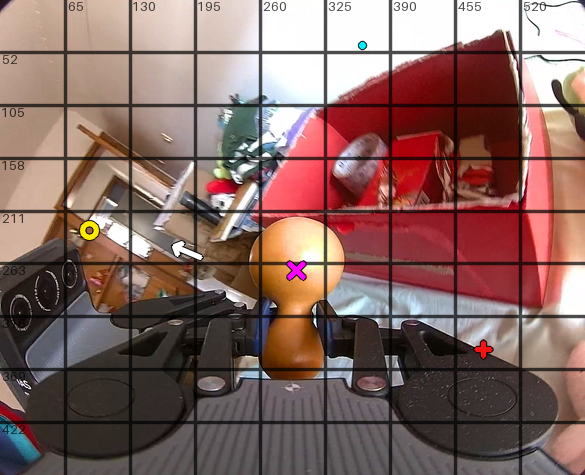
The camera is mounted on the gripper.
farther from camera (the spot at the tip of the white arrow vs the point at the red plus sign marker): spot at the tip of the white arrow
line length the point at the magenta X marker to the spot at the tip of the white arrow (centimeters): 391
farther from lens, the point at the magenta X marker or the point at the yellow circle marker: point at the yellow circle marker
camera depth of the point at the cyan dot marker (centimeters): 57
